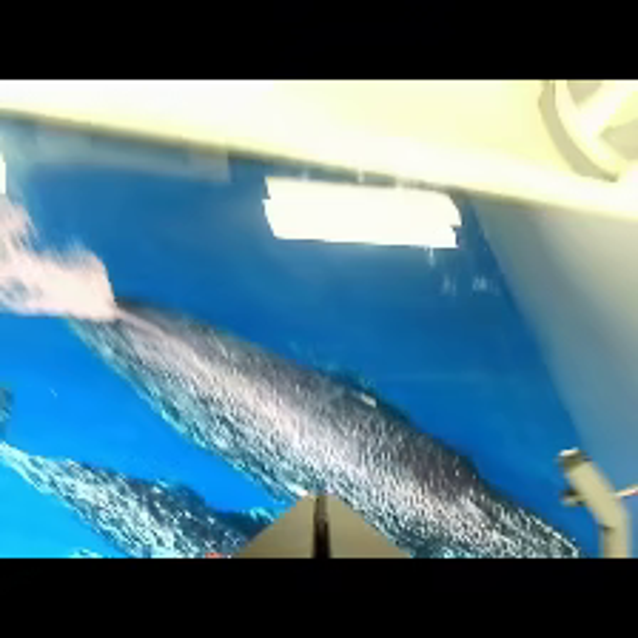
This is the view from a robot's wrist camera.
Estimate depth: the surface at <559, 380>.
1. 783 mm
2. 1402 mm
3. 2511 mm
1
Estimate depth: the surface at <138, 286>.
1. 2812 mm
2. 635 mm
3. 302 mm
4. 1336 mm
2
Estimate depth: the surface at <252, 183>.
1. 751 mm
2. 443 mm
1
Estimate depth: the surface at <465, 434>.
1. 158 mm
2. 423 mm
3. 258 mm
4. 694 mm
4
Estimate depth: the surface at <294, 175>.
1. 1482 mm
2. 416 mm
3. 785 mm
3
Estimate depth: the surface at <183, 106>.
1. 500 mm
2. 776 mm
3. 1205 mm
2
